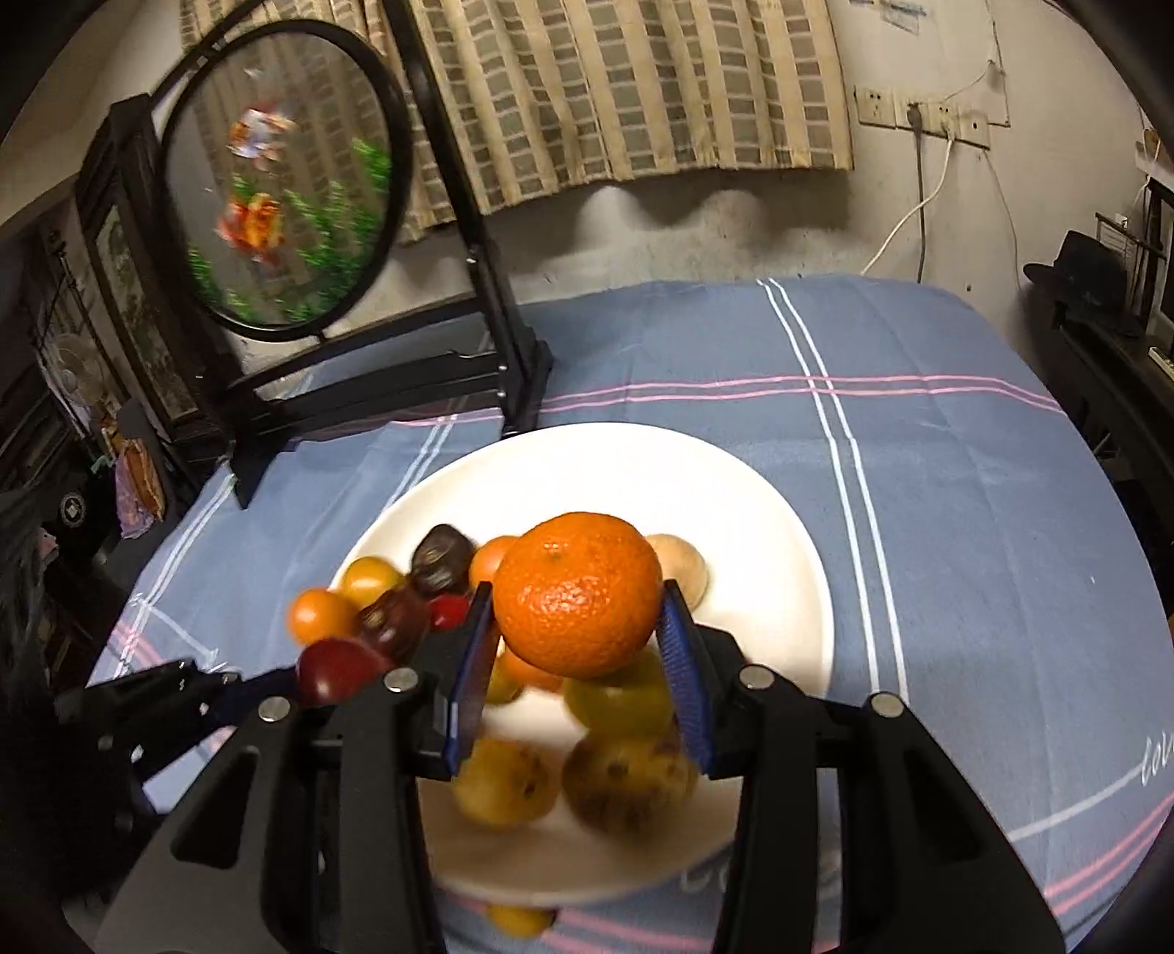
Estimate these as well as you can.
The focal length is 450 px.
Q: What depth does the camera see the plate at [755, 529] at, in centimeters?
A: Roughly 20.6 cm.
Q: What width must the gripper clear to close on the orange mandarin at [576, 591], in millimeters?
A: roughly 41 mm
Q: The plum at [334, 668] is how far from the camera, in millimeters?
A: 119 mm, roughly.
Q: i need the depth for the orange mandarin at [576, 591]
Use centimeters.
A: 9.8 cm or so.
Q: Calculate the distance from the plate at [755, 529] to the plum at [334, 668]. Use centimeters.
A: Around 18.8 cm.
